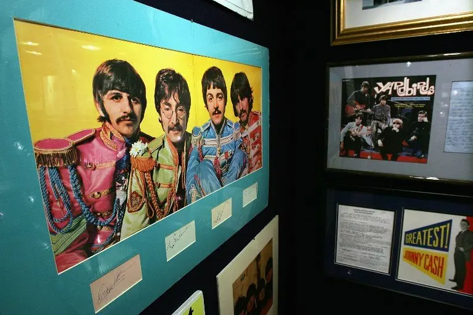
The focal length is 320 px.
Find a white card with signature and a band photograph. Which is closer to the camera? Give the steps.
White card with signature: at (180, 240), depth ~ 76.3 cm
Band photograph: at (130, 133), depth ~ 61.8 cm
Compare the depths: 61.8 < 76.3
Closer to the camera: band photograph
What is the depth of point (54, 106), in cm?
49.2
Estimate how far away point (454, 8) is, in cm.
107.4
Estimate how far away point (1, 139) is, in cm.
44.7
